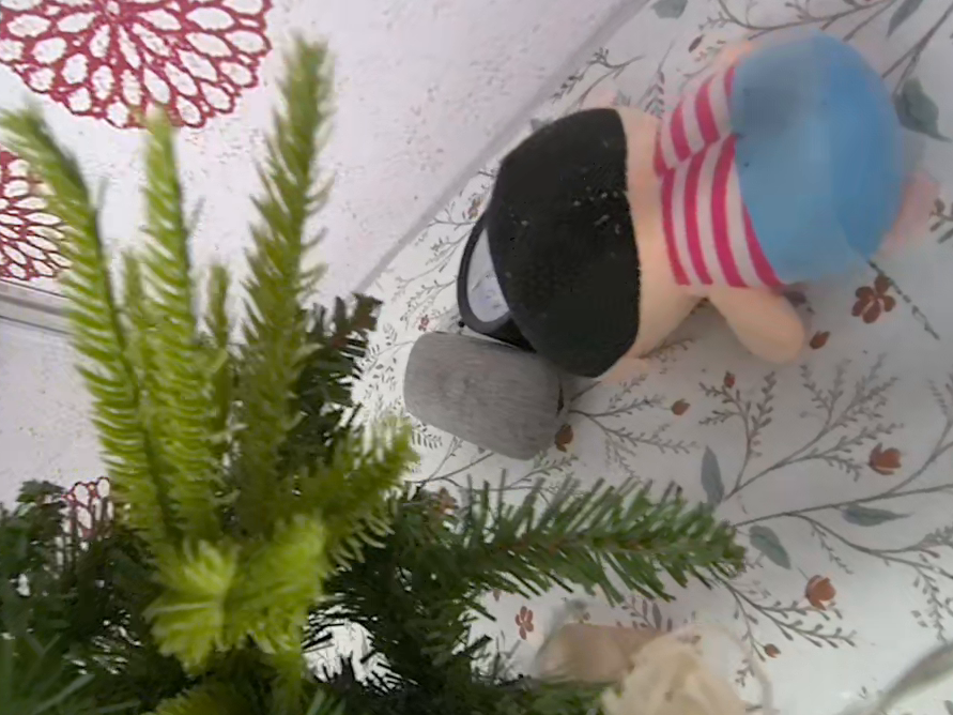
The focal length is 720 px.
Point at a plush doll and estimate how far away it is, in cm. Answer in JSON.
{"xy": [746, 199], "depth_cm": 26.8}
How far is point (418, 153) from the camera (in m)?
0.61
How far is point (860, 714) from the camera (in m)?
0.26
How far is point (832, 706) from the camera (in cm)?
27.5
